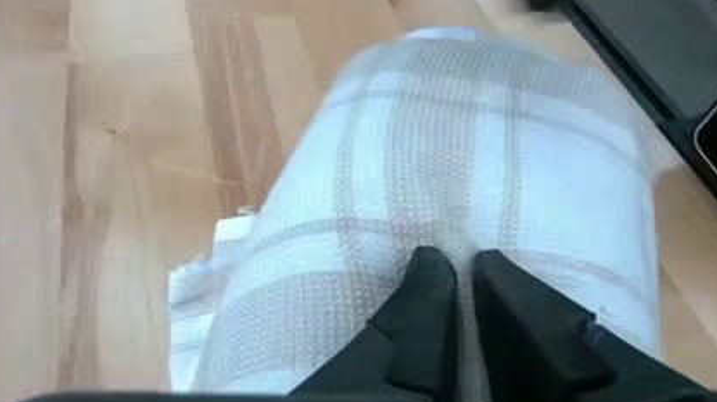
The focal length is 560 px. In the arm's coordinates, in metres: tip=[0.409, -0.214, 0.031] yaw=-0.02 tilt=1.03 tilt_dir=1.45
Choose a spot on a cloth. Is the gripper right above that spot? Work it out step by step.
Cloth: pixel (469, 152)
Going straight down, the gripper lands at: (427, 361)
Error right in the picture ≈ 0.000 m
Error up in the picture ≈ 0.027 m
Picture right, in the arm's axes = (cos(yaw), sin(yaw)) = (cos(-0.02), sin(-0.02)) = (1.000, -0.020)
Picture up, in the arm's axes = (-sin(yaw), cos(yaw)) = (0.020, 1.000)
Move = error right × picture right + error up × picture up = 0.000 × (1.000, -0.020) + 0.027 × (0.020, 1.000) = (0.001, 0.027) m
Target = tip + move = (0.409, -0.214) + (0.001, 0.027) = (0.410, -0.187) m
Distance to move = √(0.001² + 0.027²) = 0.027 m
Lined up (within 0.02 m)? 0.027 ≥ 0.02, so no
